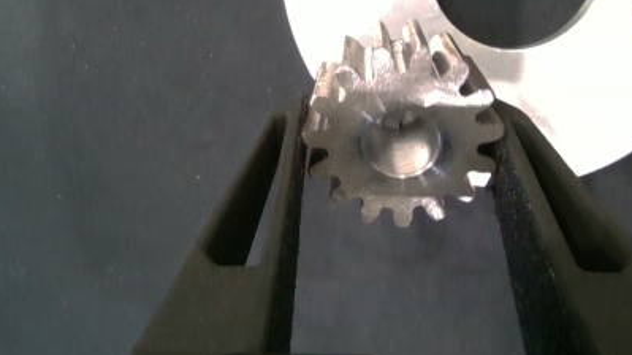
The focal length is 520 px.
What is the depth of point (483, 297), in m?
0.18
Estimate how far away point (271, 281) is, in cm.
7.4
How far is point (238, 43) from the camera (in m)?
0.17
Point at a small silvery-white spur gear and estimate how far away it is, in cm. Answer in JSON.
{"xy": [403, 119], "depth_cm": 10.8}
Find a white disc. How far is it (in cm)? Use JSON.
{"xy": [599, 87], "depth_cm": 15.7}
